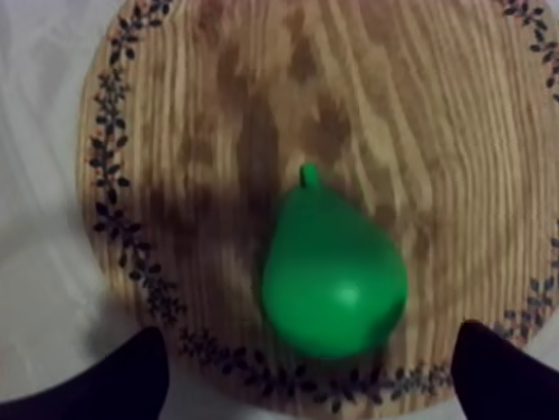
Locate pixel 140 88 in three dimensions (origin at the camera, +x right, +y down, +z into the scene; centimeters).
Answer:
(-8.5, -7.3, 24.4)

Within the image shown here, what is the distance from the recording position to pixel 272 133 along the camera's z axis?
24.3 centimetres

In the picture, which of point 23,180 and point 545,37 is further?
point 23,180

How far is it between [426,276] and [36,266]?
24.9cm

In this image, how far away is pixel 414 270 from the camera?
0.770 feet

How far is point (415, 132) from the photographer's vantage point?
235 mm

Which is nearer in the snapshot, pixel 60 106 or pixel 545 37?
pixel 545 37

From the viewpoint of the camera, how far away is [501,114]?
231 millimetres

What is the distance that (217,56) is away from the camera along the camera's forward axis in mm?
245

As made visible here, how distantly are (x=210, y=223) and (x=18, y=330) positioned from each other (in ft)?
0.549

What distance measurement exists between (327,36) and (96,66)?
0.474 feet

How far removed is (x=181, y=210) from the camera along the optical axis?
0.798 feet

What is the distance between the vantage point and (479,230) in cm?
23.0

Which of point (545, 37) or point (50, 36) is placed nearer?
point (545, 37)

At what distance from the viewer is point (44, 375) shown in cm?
26.0

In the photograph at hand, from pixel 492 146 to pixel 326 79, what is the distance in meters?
0.106

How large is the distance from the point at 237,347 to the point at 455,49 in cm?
22.2

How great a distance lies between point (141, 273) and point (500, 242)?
0.209 metres

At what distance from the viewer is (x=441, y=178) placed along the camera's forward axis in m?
0.233

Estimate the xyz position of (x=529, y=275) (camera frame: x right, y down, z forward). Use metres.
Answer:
(0.146, 0.038, 0.220)

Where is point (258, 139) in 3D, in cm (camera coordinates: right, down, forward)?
(-1.2, -4.0, 24.3)
